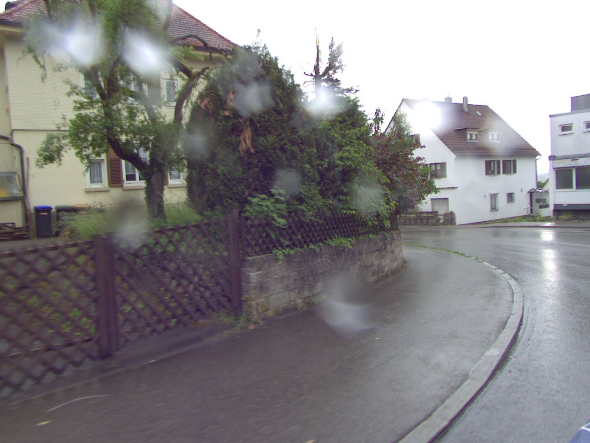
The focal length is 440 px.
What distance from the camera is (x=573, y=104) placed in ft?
107

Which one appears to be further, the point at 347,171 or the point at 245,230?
the point at 347,171

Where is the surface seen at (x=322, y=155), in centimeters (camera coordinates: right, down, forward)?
(54, -128, 885)

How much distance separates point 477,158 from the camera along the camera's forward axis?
40.8m

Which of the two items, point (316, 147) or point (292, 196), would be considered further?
point (316, 147)

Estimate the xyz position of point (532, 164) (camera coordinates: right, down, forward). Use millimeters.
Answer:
(23428, -5549, 46351)

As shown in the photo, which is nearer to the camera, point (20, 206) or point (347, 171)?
point (347, 171)

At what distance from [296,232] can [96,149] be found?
181 inches

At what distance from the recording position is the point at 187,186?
24.5ft

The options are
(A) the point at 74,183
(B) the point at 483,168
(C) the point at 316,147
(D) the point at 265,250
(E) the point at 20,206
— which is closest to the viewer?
(D) the point at 265,250

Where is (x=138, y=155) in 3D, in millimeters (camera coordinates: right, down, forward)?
(-3333, -1353, 8960)

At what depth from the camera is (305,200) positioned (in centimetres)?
771

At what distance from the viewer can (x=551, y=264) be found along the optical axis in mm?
13309

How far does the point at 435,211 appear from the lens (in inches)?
1493

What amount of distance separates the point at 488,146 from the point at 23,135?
39067mm

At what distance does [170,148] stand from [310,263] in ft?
13.4

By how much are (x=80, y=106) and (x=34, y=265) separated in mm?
5497

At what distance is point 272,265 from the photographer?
648cm

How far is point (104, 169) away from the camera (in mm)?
15897

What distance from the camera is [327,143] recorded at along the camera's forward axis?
879cm

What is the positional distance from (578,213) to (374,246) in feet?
90.8

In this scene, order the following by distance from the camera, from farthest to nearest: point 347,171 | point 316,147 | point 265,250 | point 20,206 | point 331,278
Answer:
point 20,206
point 347,171
point 316,147
point 331,278
point 265,250

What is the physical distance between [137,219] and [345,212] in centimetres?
492
